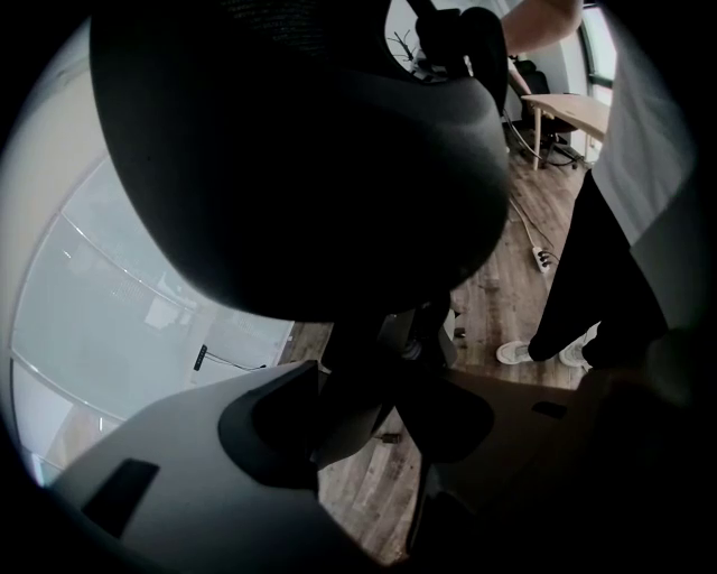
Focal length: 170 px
distance from camera to point column 462, row 315? Tell me briefly.
Relative to the camera, point column 462, row 315 sits at a depth of 984 mm.

Range to point column 465, row 306? Tell me briefly.
The depth of point column 465, row 306 is 997 mm.

How far does the camera sit from point column 514, row 312? Tell me briefly.
Relative to the camera, point column 514, row 312 sits at a depth of 799 mm.

How far from the camera would you say point column 508, row 268 is? Tell me briefly.
The distance between the lens and point column 508, row 268 is 933 mm.

is point column 466, row 364 closer than 600 mm to the camera
nope

